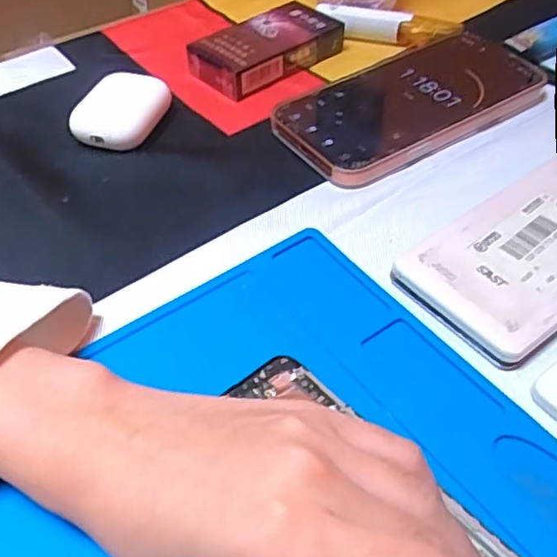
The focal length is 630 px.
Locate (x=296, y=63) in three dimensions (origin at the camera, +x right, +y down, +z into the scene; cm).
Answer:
(1.2, -14.4, 42.2)

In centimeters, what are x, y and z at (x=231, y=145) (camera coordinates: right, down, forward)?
(-2.8, -7.9, 37.3)

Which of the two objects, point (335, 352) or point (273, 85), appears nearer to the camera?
point (335, 352)

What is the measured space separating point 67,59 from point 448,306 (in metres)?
0.319

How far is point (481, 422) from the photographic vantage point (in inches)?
9.64

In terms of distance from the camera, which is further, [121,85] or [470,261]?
[121,85]

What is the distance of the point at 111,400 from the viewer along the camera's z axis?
8.22 inches

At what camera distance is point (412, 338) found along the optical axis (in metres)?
0.272

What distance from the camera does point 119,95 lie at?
1.228 feet

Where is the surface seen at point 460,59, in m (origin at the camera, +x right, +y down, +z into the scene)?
(0.119, -0.143, 0.412)

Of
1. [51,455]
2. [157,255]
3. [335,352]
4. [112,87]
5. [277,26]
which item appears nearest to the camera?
[51,455]

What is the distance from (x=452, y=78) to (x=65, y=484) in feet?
1.057

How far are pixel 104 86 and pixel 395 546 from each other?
317mm

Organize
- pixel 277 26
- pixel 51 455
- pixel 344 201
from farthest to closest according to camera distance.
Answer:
pixel 277 26 > pixel 344 201 > pixel 51 455

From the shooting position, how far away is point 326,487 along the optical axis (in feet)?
0.541

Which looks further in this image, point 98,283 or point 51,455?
point 98,283

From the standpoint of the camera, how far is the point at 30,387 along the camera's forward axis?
0.209 m

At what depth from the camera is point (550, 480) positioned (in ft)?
0.751

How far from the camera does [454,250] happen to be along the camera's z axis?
29.3cm

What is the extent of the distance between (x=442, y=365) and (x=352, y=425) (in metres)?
0.079

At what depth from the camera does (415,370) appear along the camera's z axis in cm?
26.2

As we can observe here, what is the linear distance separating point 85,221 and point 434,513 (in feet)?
0.741
